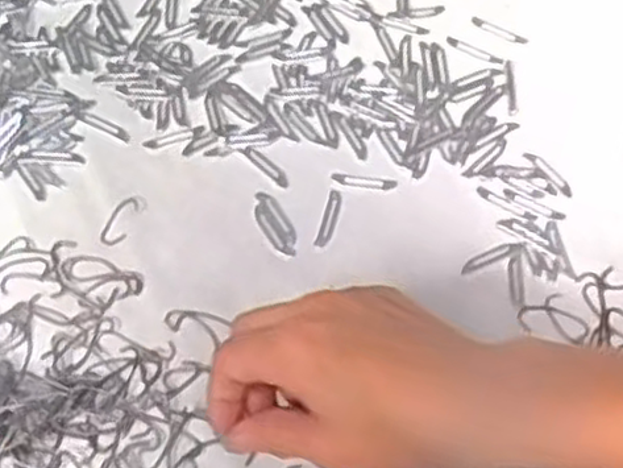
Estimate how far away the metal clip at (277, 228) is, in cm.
47.1
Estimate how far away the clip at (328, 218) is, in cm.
47.1
